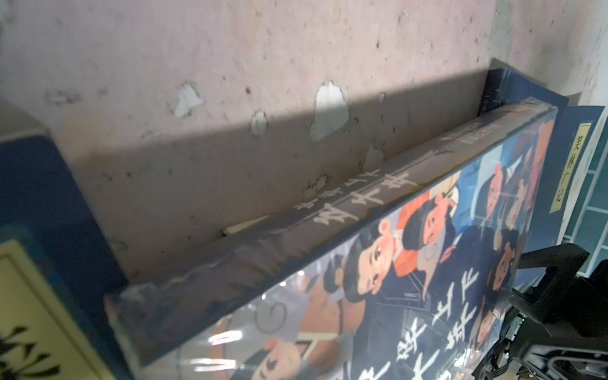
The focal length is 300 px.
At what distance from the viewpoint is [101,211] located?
76 millimetres

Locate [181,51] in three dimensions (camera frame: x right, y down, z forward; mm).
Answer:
(-31, -32, 83)

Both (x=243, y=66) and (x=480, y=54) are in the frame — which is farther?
(x=480, y=54)

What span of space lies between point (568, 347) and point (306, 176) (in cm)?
20.5

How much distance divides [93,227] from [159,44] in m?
0.045

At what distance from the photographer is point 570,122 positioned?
30.6 centimetres

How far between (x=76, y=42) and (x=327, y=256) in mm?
71

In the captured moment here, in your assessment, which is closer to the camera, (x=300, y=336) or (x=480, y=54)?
(x=300, y=336)

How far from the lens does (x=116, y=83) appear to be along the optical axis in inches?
2.95

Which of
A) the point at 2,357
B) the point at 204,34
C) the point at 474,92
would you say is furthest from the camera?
the point at 474,92

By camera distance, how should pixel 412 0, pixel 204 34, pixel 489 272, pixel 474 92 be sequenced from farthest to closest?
pixel 474 92
pixel 489 272
pixel 412 0
pixel 204 34

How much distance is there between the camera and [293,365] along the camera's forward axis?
0.075m

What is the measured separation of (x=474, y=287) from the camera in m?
0.158

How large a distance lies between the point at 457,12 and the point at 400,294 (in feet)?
0.435

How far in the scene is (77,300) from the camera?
62 mm

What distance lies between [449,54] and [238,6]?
11.9 cm

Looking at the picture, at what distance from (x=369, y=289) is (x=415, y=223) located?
27 mm

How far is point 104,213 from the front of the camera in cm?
7.6

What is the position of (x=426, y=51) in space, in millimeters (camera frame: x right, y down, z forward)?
(57, -58, 152)

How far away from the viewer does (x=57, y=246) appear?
5.9 centimetres

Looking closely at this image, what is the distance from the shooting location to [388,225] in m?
0.091

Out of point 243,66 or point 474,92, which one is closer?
point 243,66

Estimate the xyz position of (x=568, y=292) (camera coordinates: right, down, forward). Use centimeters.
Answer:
(20.3, 7.4, 22.3)
